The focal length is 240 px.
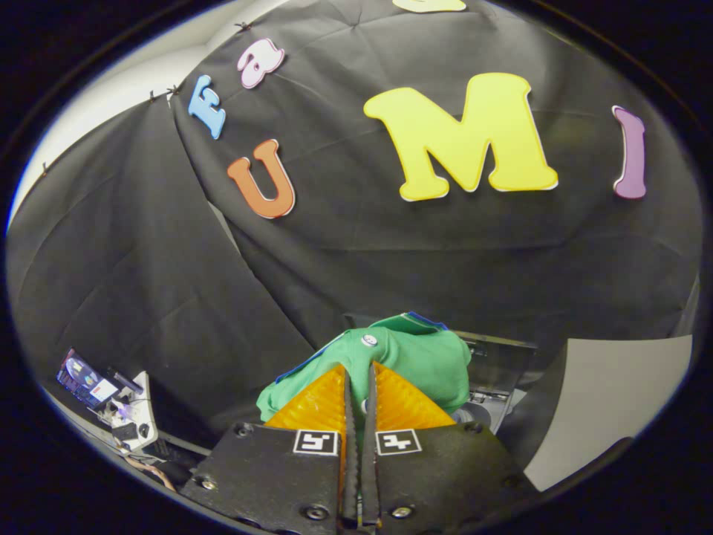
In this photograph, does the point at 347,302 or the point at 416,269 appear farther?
the point at 347,302

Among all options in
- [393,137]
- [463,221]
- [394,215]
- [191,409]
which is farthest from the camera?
[191,409]

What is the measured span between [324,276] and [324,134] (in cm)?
62.6

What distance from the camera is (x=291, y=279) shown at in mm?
1137

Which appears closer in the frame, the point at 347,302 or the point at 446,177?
the point at 446,177

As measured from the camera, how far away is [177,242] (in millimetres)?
874

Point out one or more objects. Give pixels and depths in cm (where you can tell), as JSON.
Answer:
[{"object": "green garment", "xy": [416, 357]}, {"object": "black cloth wall", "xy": [142, 281]}, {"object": "washing machine", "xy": [502, 372], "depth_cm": 35.6}]

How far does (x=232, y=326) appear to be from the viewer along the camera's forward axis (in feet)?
3.500

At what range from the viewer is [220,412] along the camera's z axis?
1114 millimetres

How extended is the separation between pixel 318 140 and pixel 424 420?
70.5 cm

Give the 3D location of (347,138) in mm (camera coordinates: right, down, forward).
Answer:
(-24, -381, 531)

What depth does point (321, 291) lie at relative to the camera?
3.486 feet

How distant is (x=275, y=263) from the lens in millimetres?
1099

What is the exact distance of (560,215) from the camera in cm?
38.8

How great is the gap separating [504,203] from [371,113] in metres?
0.394

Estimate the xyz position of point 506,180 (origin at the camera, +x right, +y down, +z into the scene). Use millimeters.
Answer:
(324, -220, 410)

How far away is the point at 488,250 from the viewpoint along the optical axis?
1.839ft

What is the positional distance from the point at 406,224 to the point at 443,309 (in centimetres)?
37.9
